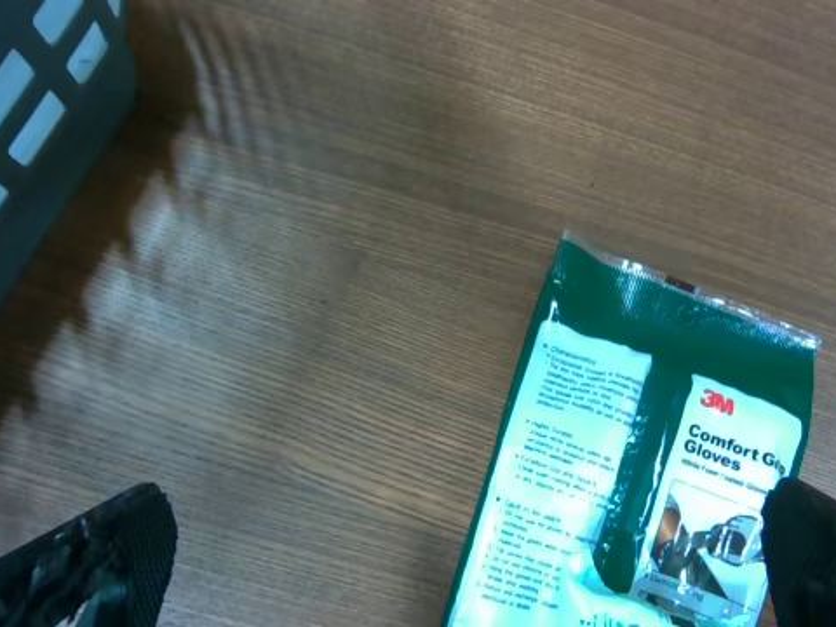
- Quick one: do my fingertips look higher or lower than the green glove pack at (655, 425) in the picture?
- lower
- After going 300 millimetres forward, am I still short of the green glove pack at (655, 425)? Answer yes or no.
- no
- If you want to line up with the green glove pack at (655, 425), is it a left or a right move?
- right
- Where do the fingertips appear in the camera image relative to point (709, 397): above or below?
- below
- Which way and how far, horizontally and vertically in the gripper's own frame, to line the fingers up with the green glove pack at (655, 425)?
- right 79 millimetres, down 76 millimetres
